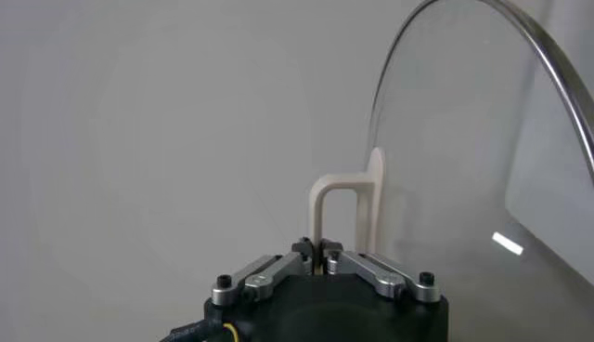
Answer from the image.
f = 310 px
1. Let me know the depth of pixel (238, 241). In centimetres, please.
61.5 cm
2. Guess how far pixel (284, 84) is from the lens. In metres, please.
0.498 m
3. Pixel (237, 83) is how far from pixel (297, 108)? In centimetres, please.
10.7 cm
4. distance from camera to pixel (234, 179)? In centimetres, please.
56.6 cm
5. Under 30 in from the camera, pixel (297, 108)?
yes
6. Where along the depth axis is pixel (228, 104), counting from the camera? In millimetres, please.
515 mm
